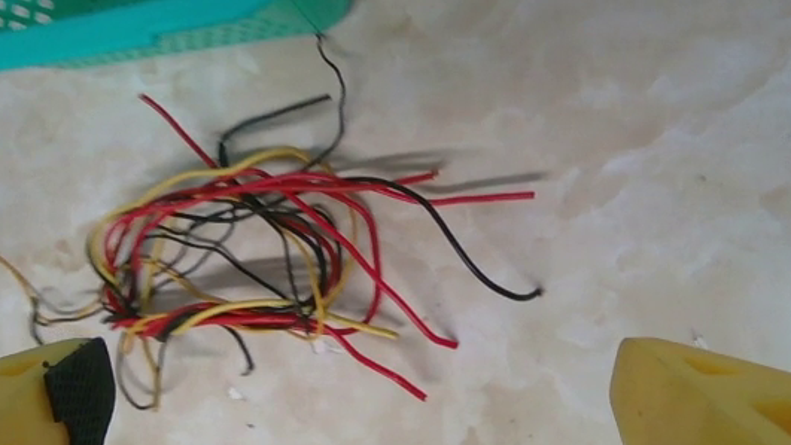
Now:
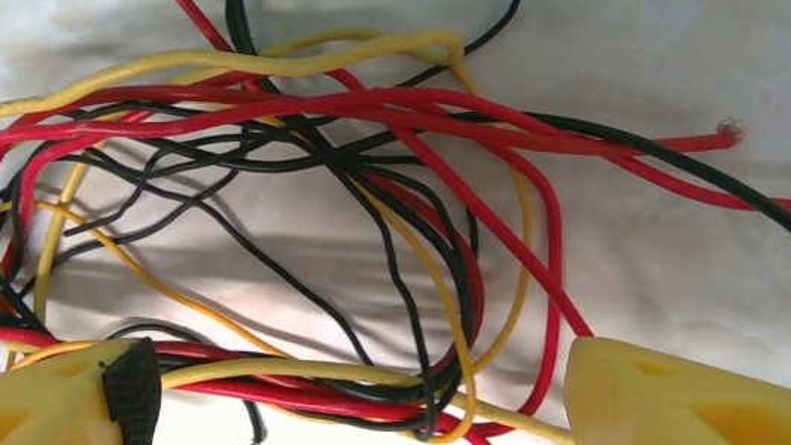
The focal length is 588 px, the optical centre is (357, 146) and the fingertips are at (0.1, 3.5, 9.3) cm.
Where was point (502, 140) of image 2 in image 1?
[336, 192]
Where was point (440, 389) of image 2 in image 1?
[306, 306]
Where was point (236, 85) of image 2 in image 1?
[218, 183]
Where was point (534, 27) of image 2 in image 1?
[354, 137]
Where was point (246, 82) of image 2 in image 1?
[224, 183]
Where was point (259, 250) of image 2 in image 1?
[244, 269]
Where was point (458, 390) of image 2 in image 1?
[320, 307]
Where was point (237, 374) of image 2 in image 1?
[219, 312]
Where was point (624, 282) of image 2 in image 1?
[408, 254]
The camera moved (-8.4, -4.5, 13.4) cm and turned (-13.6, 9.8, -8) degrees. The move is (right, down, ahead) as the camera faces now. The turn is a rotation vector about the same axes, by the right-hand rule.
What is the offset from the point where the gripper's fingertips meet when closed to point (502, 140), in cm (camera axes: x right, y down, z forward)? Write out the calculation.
Same point in image 1: (336, 192)
Lens distortion: small
Without the rotation = (336, 192) rotated by (13.6, -9.8, 8) degrees = (236, 40)
Shift in x = 236 - 502 = -266 px
Pixels from centre = 236 - 357 = -121 px
Depth = (focal length · move right - pixels from centre · move ahead) / shift = (588 · (-8.4) - (-121) · 13.4) / (-266) = (-4939.2 - (-1621.4)) / (-266) = -3317.8 / (-266) = 12.5 cm
Right of the camera = (x - centre x) · depth / focal length = (502 - 357) · 12.5 / 588 = 3.1 cm
Down from the camera = (y - centre y) · depth / focal length = (140 - 146) · 12.5 / 588 = -0.1 cm
From the fingertips = (right, down, depth) - fingertips = (3.1, -0.1, 12.5) - (0.1, 3.5, 9.3) = (3.0, -3.6, 3.2) cm
Between the fingers? no
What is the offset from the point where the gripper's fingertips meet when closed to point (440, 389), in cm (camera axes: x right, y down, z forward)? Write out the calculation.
Same point in image 1: (306, 306)
Lens distortion: small
Without the rotation = (306, 306) rotated by (13.6, -9.8, 8) degrees = (193, 150)
Shift in x = 193 - 440 = -247 px
Pixels from centre = 193 - 357 = -164 px
Depth = (focal length · move right - pixels from centre · move ahead) / shift = (588 · (-8.4) - (-164) · 13.4) / (-247) = (-4939.2 - (-2197.6)) / (-247) = -2741.6 / (-247) = 11.1 cm
Right of the camera = (x - centre x) · depth / focal length = (440 - 357) · 11.1 / 588 = 1.6 cm
Down from the camera = (y - centre y) · depth / focal length = (389 - 146) · 11.1 / 588 = 4.6 cm
From the fingertips = (right, down, depth) - fingertips = (1.6, 4.6, 11.1) - (0.1, 3.5, 9.3) = (1.5, 1.1, 1.8) cm
Between the fingers? maybe
